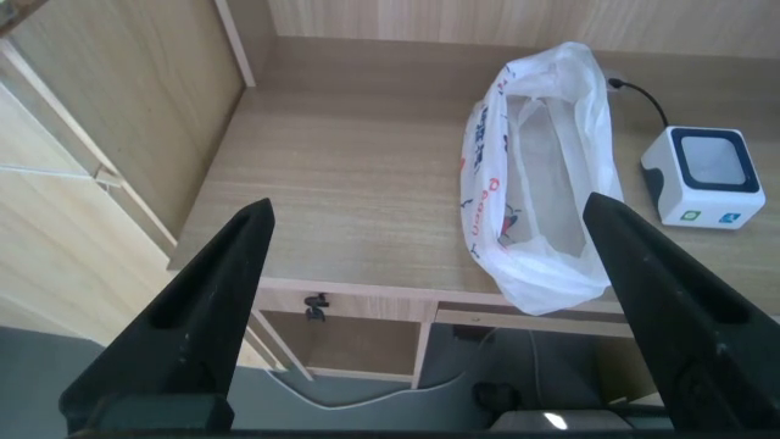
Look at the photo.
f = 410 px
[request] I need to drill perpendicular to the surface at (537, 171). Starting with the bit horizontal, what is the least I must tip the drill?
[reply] around 81 deg
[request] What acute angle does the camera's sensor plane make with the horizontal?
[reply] around 35 deg
